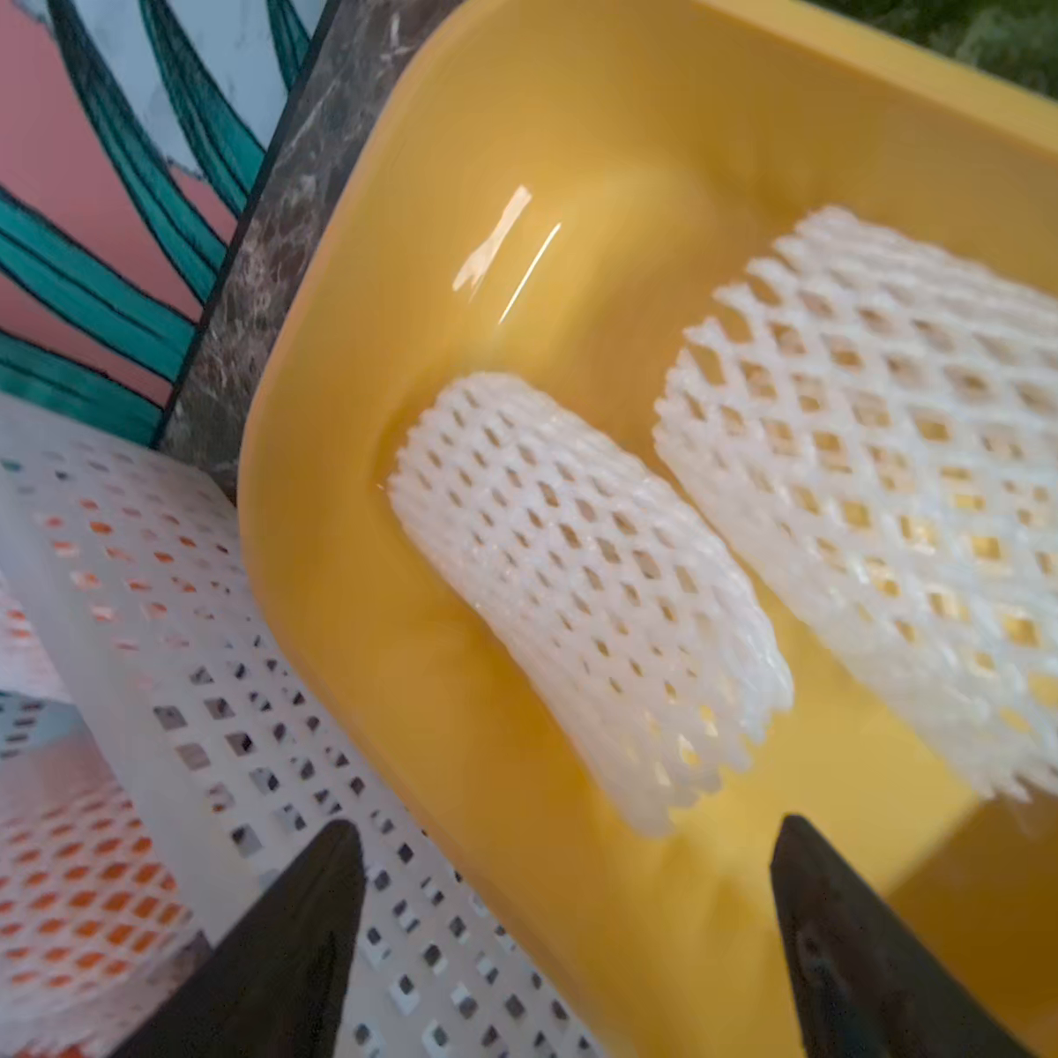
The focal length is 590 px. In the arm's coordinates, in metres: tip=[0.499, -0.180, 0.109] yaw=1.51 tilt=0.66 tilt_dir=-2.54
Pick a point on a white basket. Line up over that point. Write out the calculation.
White basket: pixel (109, 526)
Spot straight below the gripper: (641, 763)
Gap right in the picture ≈ -0.148 m
Gap up in the picture ≈ 0.050 m
Picture right, in the arm's axes = (cos(yaw), sin(yaw)) = (cos(1.51), sin(1.51)) = (0.061, 0.998)
Picture up, in the arm's axes = (-sin(yaw), cos(yaw)) = (-0.998, 0.061)
Move = gap right × picture right + gap up × picture up = -0.148 × (0.061, 0.998) + 0.050 × (-0.998, 0.061) = (-0.059, -0.145) m
Target = tip + move = (0.499, -0.180) + (-0.059, -0.145) = (0.440, -0.325) m
Length of the move = √((-0.059)² + (-0.145)²) = 0.157 m
Lined up to begin with (within 0.02 m)? 0.157 ≥ 0.02, so no
